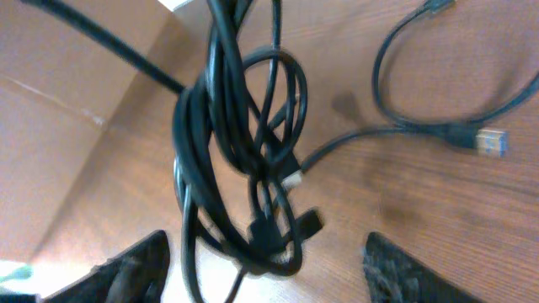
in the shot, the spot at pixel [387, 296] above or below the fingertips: below
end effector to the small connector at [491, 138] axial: 9 cm
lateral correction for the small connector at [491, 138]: right
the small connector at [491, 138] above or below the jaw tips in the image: above
